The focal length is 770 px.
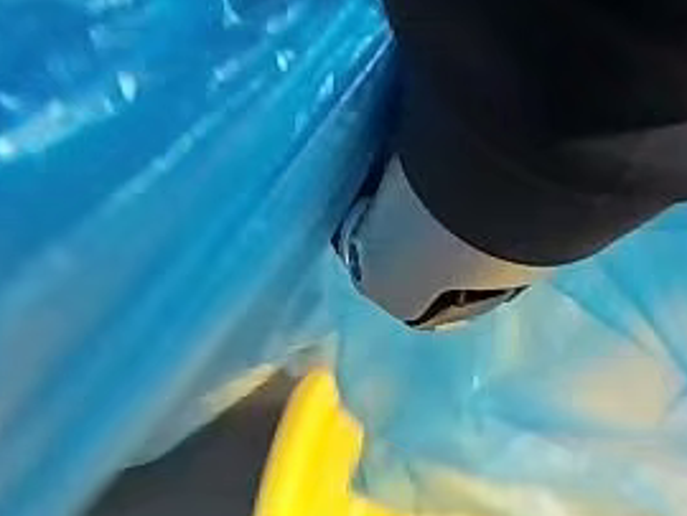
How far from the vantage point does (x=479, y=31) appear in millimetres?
66

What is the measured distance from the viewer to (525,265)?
0.281 ft

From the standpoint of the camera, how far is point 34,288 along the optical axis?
10.6 cm

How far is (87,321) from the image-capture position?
0.357 ft

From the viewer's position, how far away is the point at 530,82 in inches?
2.56

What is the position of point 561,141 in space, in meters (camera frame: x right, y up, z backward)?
(0.020, 0.011, -0.068)

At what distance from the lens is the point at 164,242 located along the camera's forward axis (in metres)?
0.10

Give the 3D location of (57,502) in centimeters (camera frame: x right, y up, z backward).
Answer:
(-4.3, -3.6, -12.8)

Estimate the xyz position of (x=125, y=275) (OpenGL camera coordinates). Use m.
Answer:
(-0.028, -0.002, -0.105)

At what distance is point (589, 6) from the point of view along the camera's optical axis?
5.8 cm

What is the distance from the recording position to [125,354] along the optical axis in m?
0.11

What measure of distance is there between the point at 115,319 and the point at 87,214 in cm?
1.6

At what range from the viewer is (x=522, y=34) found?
0.208ft
